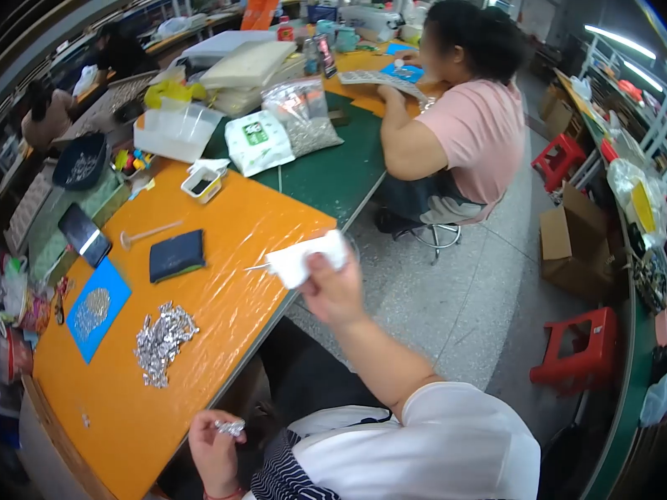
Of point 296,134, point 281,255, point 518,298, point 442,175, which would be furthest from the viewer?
point 518,298

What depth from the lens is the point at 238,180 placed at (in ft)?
1.631

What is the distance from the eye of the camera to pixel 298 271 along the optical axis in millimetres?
213

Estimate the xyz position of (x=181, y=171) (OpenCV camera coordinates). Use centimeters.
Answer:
(-36.5, -18.8, 51.6)

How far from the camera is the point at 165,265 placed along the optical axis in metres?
0.371

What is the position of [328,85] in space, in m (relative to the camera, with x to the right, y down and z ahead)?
(-0.013, -0.528, 0.701)

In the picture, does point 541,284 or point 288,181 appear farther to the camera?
point 541,284

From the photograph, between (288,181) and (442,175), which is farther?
(442,175)

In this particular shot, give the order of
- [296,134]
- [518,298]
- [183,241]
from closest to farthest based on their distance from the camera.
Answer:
[183,241] < [296,134] < [518,298]

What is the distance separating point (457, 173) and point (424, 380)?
58.1cm

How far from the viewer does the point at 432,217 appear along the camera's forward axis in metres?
0.863

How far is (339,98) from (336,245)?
0.619 meters

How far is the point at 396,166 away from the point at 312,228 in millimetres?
223

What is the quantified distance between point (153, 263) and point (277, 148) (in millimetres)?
328

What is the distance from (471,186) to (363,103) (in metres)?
0.397

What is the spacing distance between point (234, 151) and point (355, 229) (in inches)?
34.58

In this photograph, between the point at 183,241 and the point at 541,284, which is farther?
the point at 541,284

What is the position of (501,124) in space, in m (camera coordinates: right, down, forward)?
(0.415, -0.304, 0.471)

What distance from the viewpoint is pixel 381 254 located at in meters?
1.276

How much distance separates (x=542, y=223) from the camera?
49.50 inches

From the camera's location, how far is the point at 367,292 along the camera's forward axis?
3.870 feet

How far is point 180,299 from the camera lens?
37.5 centimetres

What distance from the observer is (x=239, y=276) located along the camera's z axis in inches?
15.55
